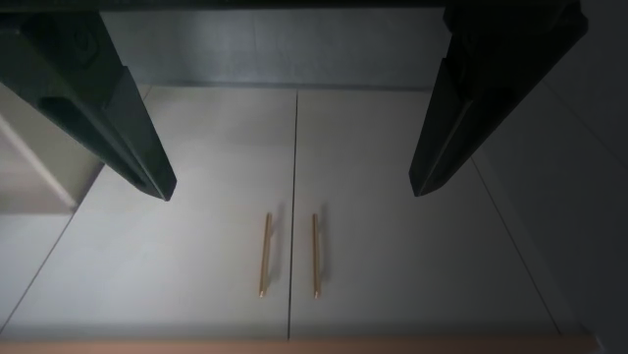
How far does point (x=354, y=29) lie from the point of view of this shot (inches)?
36.9
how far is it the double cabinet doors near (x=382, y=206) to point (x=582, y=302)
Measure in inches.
13.6
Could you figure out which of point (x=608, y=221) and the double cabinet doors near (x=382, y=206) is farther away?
double cabinet doors near (x=382, y=206)
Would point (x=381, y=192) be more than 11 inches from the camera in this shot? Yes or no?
Yes
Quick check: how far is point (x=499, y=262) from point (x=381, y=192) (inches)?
9.6
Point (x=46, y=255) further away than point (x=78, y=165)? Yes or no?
No
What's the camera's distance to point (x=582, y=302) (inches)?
19.3
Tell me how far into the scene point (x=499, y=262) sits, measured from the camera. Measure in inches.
21.9
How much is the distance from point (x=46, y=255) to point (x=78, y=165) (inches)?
7.0
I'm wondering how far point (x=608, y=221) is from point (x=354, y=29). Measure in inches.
29.7
